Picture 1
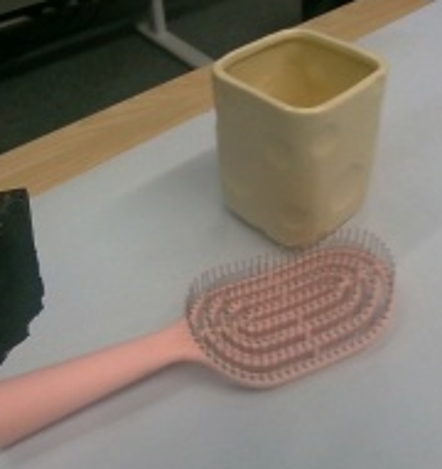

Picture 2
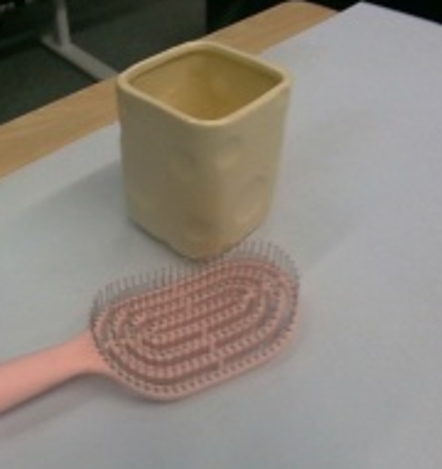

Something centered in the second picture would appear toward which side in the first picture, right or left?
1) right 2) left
1)
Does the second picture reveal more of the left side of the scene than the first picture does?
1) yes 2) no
2)
